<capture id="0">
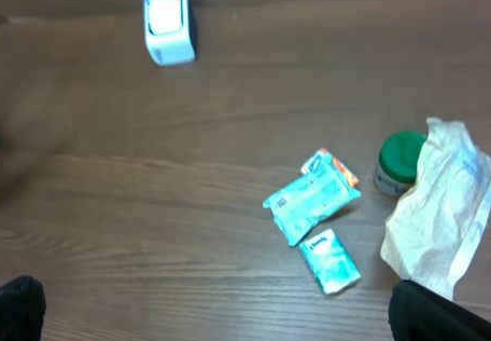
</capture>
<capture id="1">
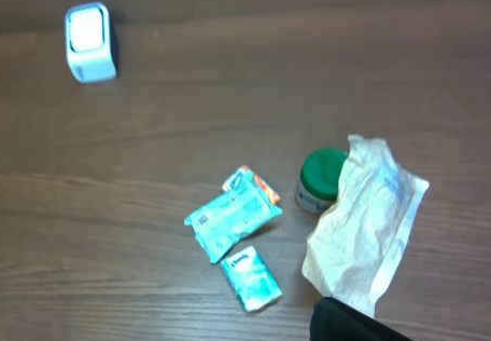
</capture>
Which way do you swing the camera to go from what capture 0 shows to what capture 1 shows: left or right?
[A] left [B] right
[B]
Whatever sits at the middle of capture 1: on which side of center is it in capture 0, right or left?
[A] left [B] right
[B]
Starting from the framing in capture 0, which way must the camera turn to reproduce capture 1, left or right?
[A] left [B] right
[B]
